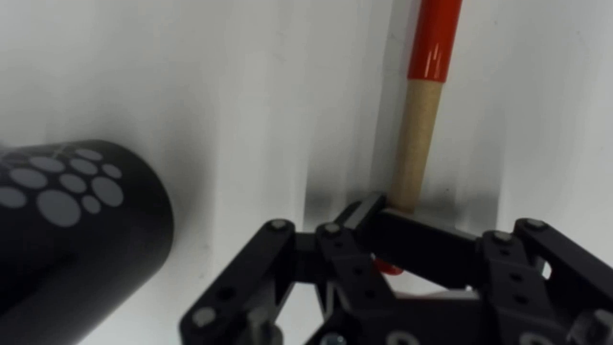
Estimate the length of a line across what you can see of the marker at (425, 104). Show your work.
True size ≈ 1.3 cm
Edges: (405, 101), (438, 107)
Size in pixels = √((438 - 405)² + (107 - 101)²) = 34 px
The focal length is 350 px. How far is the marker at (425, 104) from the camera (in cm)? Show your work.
Depth = focal length × true size / size in pixels = 350 × 1.3 / 34 = 13.4 cm
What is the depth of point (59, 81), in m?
0.174
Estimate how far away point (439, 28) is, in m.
0.136
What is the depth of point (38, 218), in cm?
10.5
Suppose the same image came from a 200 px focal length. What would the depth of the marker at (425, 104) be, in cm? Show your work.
Depth = focal length × true size / size in pixels = 200 × 1.3 / 34 = 7.6 cm
